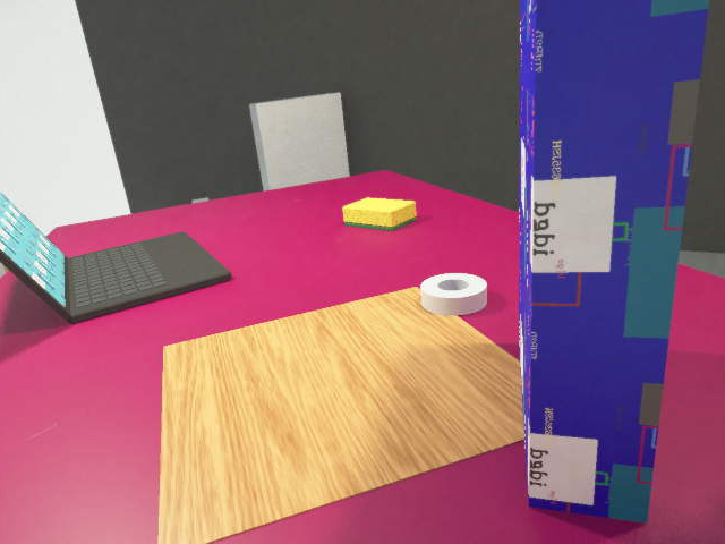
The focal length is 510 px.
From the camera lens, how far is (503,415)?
14.09 inches

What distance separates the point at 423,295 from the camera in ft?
1.732

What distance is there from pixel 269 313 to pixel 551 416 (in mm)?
360

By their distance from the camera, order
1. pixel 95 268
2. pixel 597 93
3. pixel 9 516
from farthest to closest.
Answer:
pixel 95 268 > pixel 9 516 > pixel 597 93

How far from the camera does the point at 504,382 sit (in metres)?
0.395

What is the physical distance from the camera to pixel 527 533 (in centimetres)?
26.8

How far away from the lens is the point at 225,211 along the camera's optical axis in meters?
1.099

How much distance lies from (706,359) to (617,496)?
19.3 centimetres

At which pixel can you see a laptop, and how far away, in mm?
[84, 274], 722 mm

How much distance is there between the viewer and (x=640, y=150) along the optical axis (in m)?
0.208

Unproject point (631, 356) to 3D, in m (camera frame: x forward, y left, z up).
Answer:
(0.239, -0.121, -0.038)

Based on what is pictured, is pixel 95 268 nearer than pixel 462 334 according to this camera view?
No

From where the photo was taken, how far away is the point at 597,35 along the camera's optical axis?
197 millimetres

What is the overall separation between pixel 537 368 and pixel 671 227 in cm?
8.5

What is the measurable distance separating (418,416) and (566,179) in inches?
8.20

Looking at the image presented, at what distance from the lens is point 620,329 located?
23.6cm

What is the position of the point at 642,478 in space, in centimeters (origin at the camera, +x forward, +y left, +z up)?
(26.0, -13.7, -10.2)

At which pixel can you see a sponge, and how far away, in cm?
(380, 213), 81.6 cm

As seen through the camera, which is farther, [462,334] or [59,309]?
[59,309]
